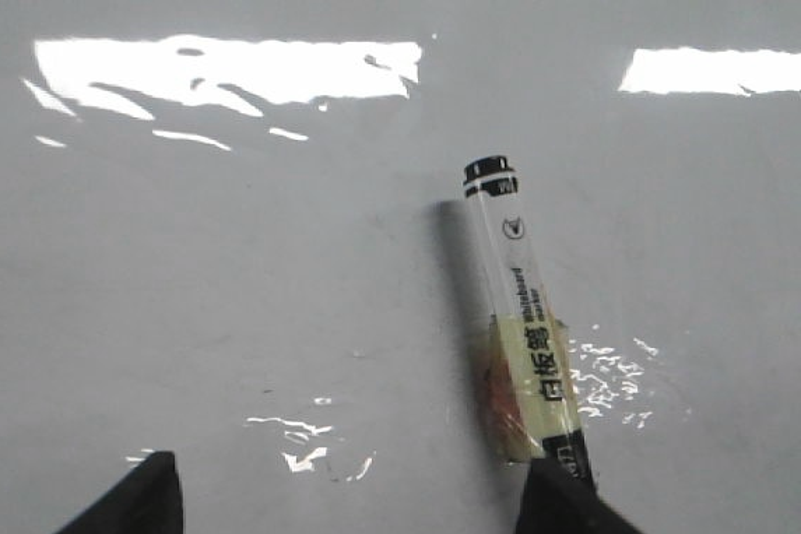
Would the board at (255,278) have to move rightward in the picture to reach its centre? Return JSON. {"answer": "yes"}
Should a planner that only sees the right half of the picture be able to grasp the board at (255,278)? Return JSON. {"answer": "no"}
